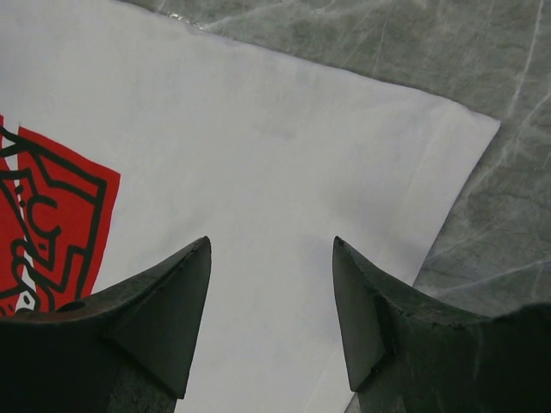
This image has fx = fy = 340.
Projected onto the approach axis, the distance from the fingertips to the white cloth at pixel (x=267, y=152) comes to 0.084m.
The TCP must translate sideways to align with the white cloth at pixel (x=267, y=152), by 0.005m left.
